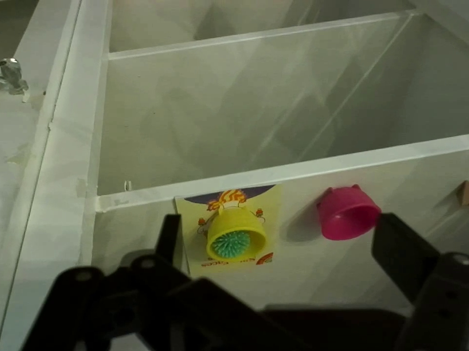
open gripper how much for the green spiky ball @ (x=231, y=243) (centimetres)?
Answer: Best guess: 3.7 cm.
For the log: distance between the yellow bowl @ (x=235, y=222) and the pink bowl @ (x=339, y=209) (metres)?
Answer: About 0.098 m, straight-line.
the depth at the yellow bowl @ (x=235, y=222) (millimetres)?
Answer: Roughly 329 mm from the viewpoint.
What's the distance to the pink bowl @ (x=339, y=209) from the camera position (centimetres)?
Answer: Roughly 33.4 cm from the viewpoint.
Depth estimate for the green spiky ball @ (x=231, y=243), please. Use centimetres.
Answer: It's roughly 34.0 cm from the lens.
